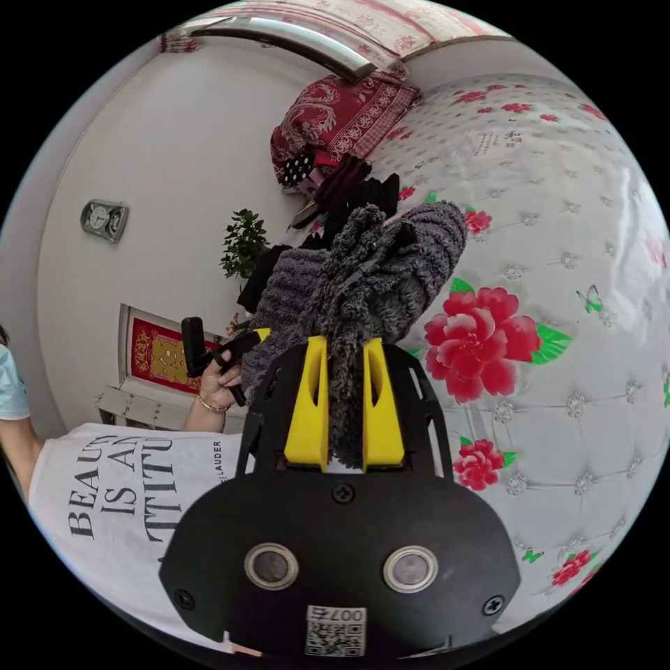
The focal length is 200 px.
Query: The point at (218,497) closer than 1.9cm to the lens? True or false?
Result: false
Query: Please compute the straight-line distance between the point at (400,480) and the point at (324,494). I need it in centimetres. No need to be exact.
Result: 2cm
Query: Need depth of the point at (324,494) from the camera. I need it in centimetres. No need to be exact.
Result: 4cm
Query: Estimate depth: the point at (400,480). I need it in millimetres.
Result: 46mm
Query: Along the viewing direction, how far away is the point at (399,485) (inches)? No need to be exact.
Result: 2in
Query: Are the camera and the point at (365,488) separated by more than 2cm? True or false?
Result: true
